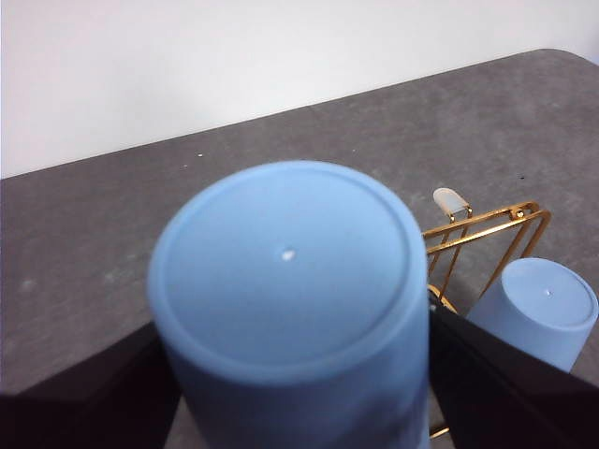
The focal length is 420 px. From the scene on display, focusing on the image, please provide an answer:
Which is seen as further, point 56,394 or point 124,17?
point 124,17

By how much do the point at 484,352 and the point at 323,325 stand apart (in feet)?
0.13

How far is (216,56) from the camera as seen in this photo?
1.874ft

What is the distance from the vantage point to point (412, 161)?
59.0cm

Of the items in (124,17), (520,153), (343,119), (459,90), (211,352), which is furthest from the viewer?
(459,90)

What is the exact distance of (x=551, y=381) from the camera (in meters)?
0.08

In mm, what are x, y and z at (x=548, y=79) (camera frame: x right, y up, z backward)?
(424, 256, -747)

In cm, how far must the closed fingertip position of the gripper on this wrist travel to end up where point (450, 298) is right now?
34.4

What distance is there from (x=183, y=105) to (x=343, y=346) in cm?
58.5

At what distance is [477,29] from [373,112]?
0.791 ft

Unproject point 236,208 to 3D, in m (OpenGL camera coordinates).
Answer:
(-0.016, 0.004, -0.097)

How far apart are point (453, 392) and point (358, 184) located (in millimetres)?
56

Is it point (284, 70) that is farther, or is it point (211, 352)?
point (284, 70)

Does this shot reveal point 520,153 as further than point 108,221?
Yes

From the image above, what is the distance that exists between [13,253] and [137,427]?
1.580 feet

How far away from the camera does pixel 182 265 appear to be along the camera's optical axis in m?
0.09

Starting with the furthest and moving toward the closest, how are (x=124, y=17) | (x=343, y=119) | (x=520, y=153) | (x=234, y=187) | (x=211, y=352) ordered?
(x=343, y=119) → (x=520, y=153) → (x=124, y=17) → (x=234, y=187) → (x=211, y=352)

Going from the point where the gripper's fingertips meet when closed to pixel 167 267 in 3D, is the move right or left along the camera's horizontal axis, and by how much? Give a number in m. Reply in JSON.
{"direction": "left", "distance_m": 0.029}

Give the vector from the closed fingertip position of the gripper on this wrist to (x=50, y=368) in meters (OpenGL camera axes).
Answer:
(-0.231, -0.102, -0.251)

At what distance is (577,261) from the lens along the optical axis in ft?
1.54

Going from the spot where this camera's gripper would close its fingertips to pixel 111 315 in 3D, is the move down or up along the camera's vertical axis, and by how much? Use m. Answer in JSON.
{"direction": "down", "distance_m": 0.063}

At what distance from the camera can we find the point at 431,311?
0.388ft

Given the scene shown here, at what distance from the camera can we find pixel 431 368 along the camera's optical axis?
0.12 metres

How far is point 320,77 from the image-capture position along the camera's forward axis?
66.0cm

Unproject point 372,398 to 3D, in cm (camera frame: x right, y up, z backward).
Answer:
(1.2, -3.3, -8.1)

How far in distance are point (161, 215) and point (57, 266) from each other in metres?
0.12

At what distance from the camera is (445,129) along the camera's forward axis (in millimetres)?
642
